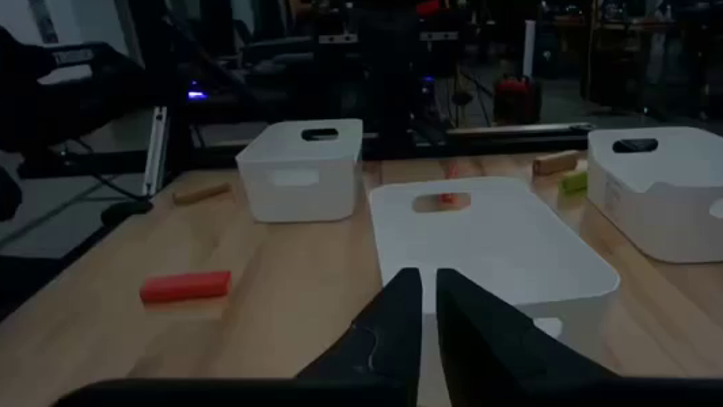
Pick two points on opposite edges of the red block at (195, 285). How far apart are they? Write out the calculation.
True size ≈ 8.1 cm
Edges: (139, 292), (230, 282)
Size in the image = √((230 − 139)² + (292 − 282)²) = 92 px
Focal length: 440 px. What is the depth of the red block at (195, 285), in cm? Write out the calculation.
Distance from the camera = focal length × true size / size in the image = 440 × 8.1 / 92 = 38.7 cm
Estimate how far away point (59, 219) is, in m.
0.58
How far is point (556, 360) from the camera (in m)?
0.06
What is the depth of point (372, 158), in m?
0.74
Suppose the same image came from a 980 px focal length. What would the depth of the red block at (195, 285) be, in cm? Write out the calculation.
Distance from the camera = focal length × true size / size in the image = 980 × 8.1 / 92 = 86.3 cm
